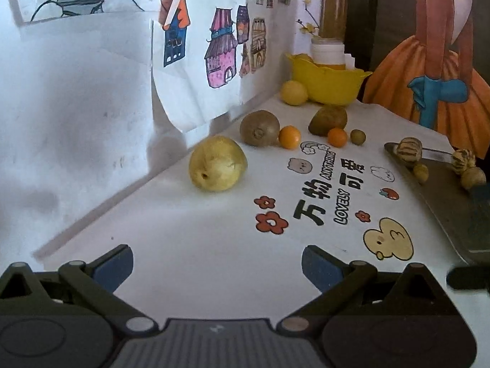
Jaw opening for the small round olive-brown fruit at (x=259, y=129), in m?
roughly 0.056 metres
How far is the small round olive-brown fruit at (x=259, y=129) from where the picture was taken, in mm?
About 346 millimetres from the camera.
